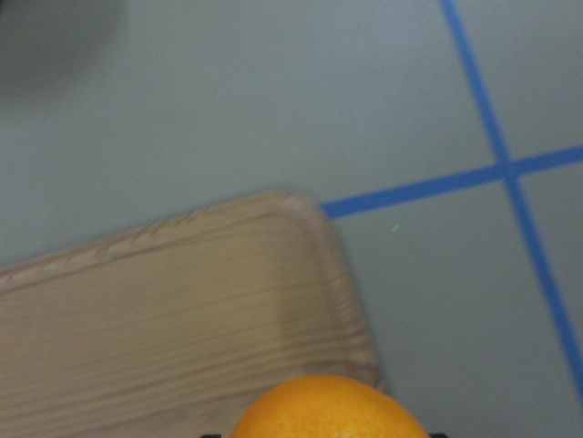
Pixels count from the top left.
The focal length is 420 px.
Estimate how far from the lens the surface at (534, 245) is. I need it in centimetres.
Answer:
24.7
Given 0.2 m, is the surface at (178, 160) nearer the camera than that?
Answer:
no
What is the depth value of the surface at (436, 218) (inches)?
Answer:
9.7
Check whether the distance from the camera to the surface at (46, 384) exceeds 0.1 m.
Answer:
yes
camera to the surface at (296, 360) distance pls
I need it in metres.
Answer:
0.212
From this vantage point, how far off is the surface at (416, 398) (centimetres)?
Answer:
21.9
